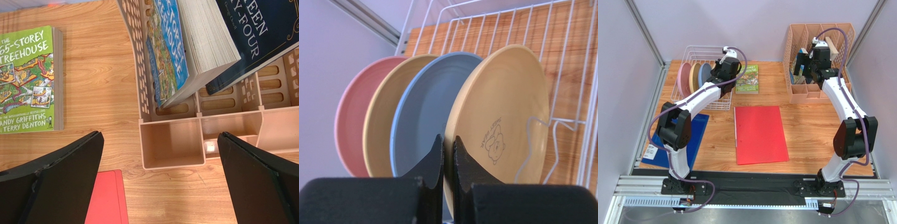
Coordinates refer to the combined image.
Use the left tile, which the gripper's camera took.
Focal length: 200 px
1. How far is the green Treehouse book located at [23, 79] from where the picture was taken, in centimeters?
38.8 centimeters
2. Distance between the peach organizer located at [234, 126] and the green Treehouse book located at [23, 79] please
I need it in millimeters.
393 millimeters
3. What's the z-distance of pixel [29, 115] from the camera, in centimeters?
37.9 centimeters
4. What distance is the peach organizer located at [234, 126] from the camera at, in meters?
0.327 meters
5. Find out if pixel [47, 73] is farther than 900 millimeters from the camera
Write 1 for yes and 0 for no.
0
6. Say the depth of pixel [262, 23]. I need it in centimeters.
18.7 centimeters
